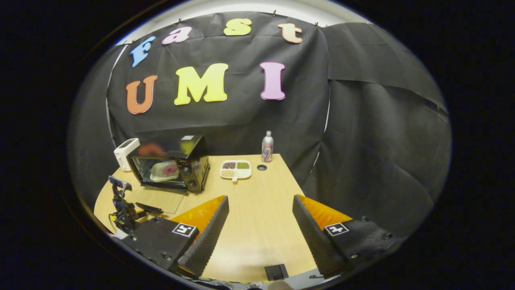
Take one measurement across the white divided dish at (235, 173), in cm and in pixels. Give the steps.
Actual size ≈ 15.9 cm
Edges: (219, 170), (251, 170)
Size in pixels = 251 - 219 = 32 px
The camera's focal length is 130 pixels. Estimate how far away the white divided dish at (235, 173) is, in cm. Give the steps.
Distance from the camera = focal length · actual size / size in pixels = 130 · 15.9 / 32 = 64.6 cm
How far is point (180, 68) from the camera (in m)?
0.547
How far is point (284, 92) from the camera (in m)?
0.712
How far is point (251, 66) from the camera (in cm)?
62.8
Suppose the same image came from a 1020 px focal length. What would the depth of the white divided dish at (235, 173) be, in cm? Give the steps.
Distance from the camera = focal length · actual size / size in pixels = 1020 · 15.9 / 32 = 506.8 cm
